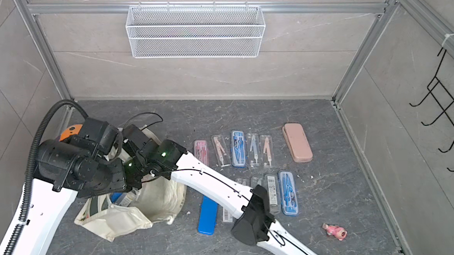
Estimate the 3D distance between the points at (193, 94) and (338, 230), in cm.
74.3
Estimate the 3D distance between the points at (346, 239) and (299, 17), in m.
0.74
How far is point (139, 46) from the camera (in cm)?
99.0
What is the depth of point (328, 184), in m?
0.98
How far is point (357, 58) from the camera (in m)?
1.09
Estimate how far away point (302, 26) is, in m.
1.01
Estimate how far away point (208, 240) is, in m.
0.85
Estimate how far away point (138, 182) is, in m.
0.77
